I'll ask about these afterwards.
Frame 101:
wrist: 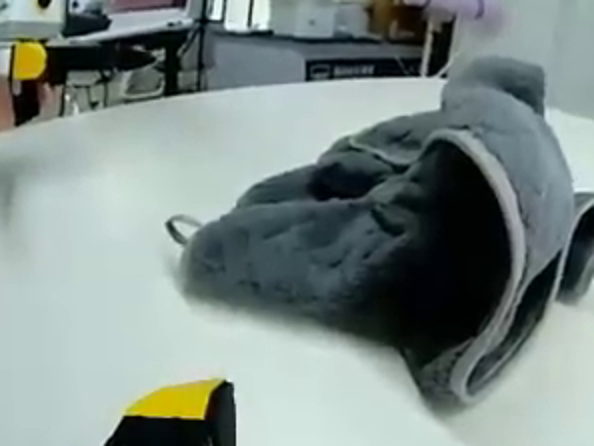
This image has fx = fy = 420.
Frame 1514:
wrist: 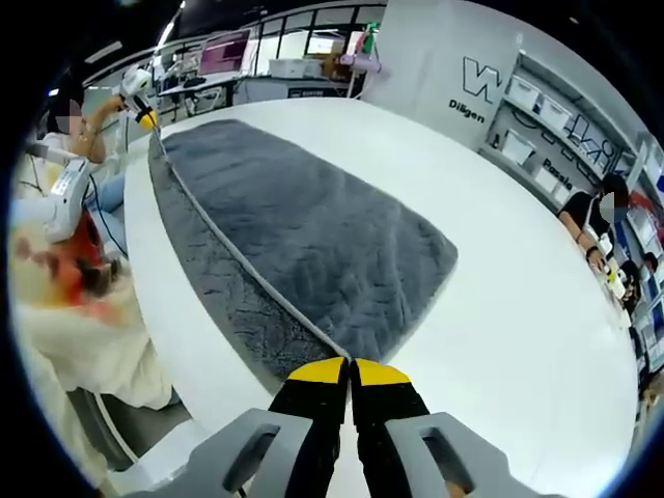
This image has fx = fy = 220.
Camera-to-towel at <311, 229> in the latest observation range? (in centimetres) 24.8 cm.
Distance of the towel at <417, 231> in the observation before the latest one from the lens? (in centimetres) 19.4 cm.
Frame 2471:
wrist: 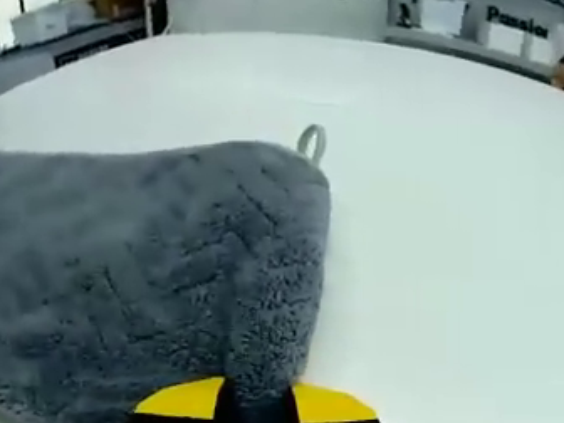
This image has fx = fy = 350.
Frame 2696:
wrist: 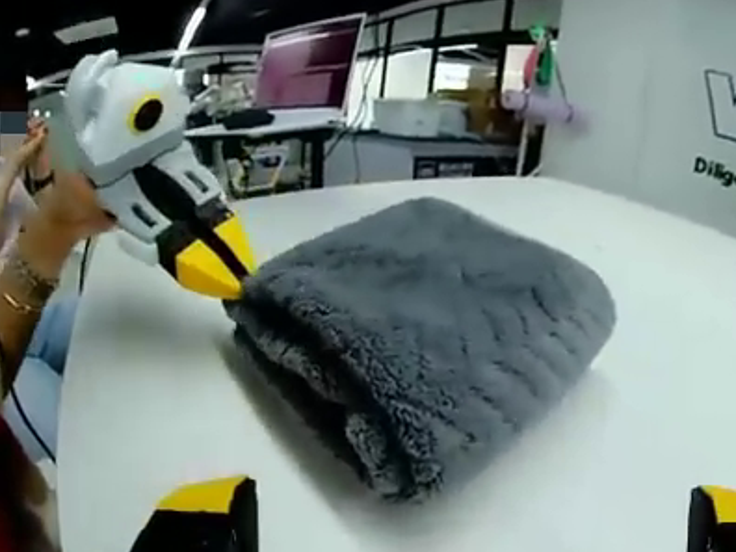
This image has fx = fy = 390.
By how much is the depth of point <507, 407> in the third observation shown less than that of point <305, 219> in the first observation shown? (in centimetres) 11.6 cm.
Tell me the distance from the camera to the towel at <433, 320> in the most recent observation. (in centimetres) 16.8 cm.
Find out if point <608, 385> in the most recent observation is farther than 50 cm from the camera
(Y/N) N.
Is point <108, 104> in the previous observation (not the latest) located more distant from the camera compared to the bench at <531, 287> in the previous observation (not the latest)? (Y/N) Y.
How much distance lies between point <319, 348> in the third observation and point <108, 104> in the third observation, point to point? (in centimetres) 42.1 cm.
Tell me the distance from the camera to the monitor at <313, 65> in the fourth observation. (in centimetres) 82.0 cm.
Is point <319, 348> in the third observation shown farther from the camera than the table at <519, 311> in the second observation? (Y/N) N.
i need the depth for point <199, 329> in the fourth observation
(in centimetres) 27.8 cm.
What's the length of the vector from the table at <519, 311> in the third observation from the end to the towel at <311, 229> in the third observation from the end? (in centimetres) 30.0 cm.
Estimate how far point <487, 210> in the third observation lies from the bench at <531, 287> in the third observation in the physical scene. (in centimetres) 7.5 cm.
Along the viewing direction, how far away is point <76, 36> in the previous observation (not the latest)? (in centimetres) 184.5 cm.
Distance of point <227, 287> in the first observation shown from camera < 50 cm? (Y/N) Y.
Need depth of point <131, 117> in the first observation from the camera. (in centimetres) 60.7 cm.
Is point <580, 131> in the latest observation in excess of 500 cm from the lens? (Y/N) N.
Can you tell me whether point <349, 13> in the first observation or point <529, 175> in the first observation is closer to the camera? Point <529, 175> in the first observation.
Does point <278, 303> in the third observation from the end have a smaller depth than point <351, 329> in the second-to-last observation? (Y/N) N.
